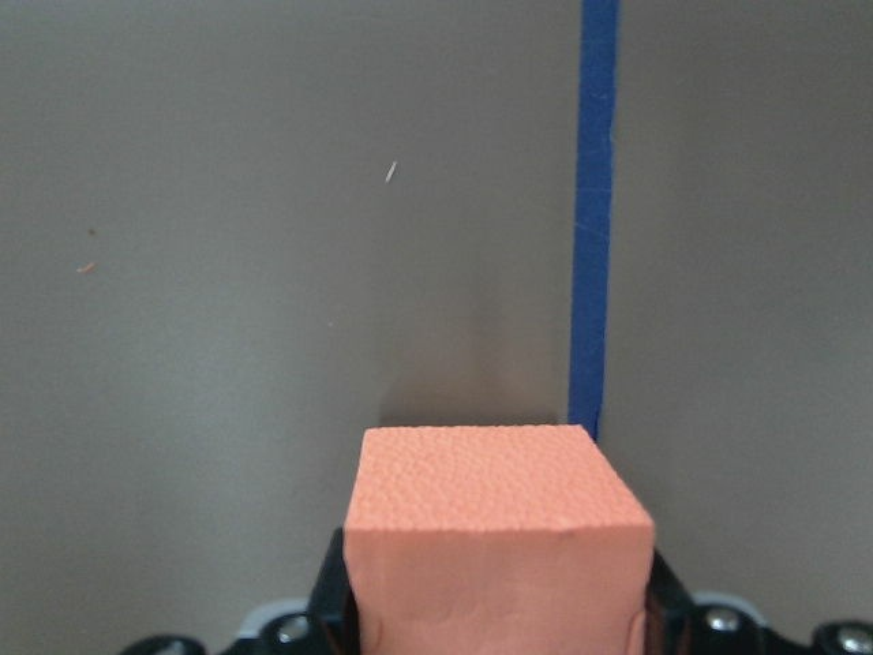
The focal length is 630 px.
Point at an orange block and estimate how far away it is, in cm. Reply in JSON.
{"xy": [498, 539], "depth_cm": 11.6}
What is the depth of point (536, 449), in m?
0.154
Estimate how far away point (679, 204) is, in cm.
17.3
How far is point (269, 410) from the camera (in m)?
0.181
